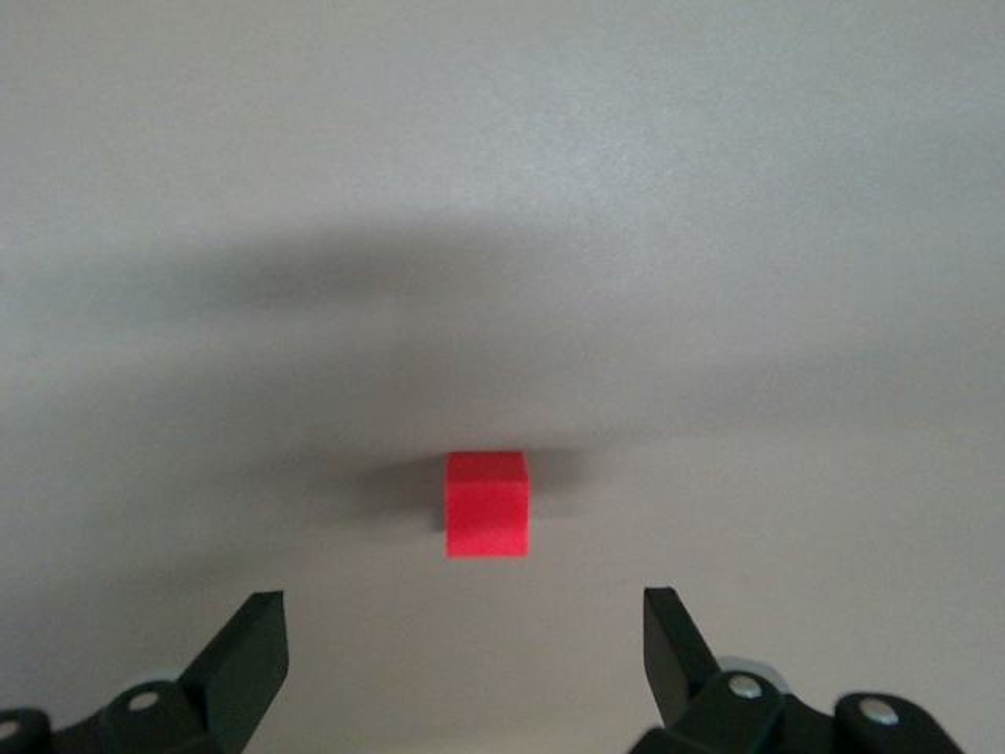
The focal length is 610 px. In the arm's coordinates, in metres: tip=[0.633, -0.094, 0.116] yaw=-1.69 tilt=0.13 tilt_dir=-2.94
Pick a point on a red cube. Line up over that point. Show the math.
Red cube: pixel (489, 503)
Where the gripper would land: (468, 460)
Gap right in the image ~ 0.009 m
Gap up in the image ~ -0.013 m
Image right, in the arm's axes = (cos(yaw), sin(yaw)) = (cos(-1.69), sin(-1.69)) = (-0.119, -0.993)
Image up, in the arm's axes = (-sin(yaw), cos(yaw)) = (0.993, -0.119)
Move = gap right * image right + gap up * image up = 0.009 * (-0.119, -0.993) + (-0.013) * (0.993, -0.119) = (-0.014, -0.007) m
Target = tip + move = (0.633, -0.094) + (-0.014, -0.007) = (0.619, -0.101) m
Length of the move = sqrt((-0.014)**2 + (-0.007)**2) = 0.016 m
Lined up before the move (within 0.02 m)? 0.016 < 0.02, so yes
